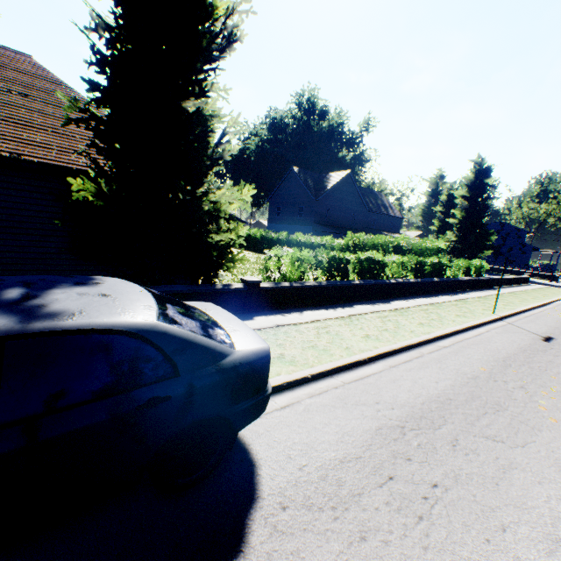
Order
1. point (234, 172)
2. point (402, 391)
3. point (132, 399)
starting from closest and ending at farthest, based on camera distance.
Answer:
point (132, 399), point (402, 391), point (234, 172)

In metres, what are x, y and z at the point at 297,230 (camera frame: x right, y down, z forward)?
(2.31, -6.69, 37.88)

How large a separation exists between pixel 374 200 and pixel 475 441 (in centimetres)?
4668

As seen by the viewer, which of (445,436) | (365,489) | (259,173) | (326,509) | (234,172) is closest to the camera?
(326,509)

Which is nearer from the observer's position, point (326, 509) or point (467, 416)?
point (326, 509)

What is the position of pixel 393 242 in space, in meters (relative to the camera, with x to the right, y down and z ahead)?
(7.78, -2.63, 19.38)

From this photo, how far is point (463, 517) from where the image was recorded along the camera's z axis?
251 centimetres

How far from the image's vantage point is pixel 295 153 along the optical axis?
158 feet

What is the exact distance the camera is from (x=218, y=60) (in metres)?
7.54

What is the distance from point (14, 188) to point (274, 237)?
2217 centimetres

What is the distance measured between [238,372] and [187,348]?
21.9 inches

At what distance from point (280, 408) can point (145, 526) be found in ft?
6.36

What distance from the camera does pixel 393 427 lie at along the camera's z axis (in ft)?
12.0

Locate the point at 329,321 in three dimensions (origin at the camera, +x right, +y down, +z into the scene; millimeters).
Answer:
(1323, 1109, 7629)

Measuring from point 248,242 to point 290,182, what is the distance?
503 inches

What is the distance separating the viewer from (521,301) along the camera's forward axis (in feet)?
49.4

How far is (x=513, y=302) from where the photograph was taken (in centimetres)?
1416

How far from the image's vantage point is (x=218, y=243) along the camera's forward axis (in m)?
7.57

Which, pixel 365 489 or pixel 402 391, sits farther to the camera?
pixel 402 391

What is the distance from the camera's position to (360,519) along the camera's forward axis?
7.87 feet

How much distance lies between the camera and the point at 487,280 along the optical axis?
1931cm

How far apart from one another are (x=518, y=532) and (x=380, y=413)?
1.68m

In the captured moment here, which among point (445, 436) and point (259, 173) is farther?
point (259, 173)
